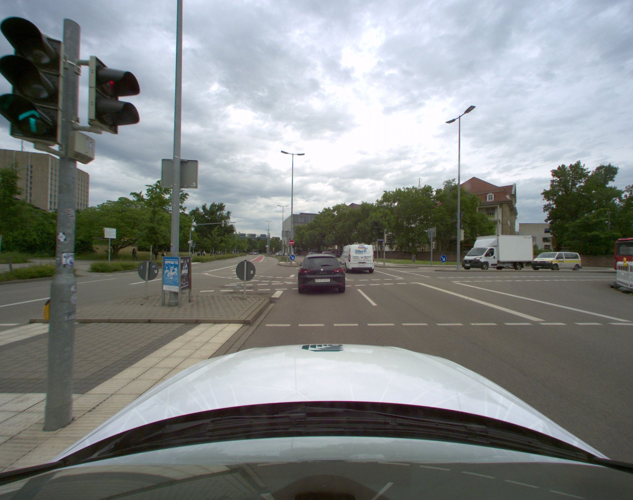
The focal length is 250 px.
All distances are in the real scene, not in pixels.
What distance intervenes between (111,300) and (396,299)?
9320 mm

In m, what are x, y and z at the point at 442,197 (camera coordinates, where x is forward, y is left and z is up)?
(56.21, -28.49, 11.78)

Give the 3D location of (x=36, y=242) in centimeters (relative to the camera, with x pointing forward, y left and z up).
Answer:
(2962, 3284, 84)

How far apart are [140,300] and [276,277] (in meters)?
8.58

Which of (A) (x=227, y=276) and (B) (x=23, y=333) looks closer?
(B) (x=23, y=333)

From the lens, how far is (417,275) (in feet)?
53.1

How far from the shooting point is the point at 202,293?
30.9ft

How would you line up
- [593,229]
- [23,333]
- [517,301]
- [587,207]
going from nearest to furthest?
[23,333], [517,301], [593,229], [587,207]

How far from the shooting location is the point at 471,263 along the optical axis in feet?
73.5

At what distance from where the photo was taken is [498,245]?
2220 centimetres

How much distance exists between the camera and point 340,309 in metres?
6.71

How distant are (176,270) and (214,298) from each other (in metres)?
1.79

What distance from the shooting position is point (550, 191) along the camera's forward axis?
182 ft

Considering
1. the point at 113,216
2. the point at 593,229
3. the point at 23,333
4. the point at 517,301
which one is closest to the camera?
the point at 23,333

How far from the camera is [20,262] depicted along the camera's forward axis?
2256cm

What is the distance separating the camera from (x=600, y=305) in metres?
7.34

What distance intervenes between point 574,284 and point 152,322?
60.6 feet

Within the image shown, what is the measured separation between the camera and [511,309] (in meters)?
6.56

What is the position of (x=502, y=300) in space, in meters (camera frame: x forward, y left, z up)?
(7.65, -5.73, -1.55)

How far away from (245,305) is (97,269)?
1840 centimetres

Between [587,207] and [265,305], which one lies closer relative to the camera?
[265,305]

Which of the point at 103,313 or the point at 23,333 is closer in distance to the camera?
the point at 23,333

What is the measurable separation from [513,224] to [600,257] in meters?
23.6
